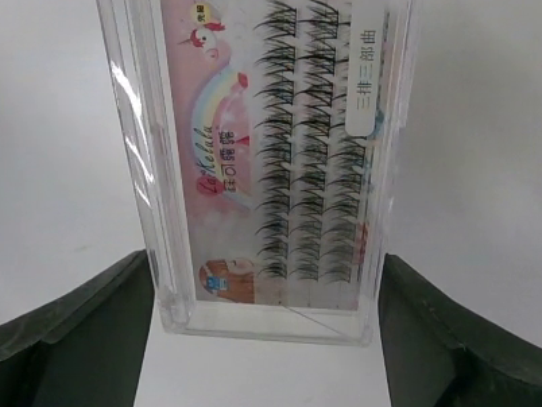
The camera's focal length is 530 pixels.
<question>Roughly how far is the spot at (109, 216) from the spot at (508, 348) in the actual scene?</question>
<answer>Approximately 22.5 centimeters</answer>
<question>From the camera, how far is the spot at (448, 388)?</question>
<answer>Approximately 8.2 centimeters</answer>
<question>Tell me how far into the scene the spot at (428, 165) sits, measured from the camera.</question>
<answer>Approximately 22.6 centimeters</answer>
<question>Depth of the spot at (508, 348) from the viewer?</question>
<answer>Approximately 8.0 centimeters</answer>
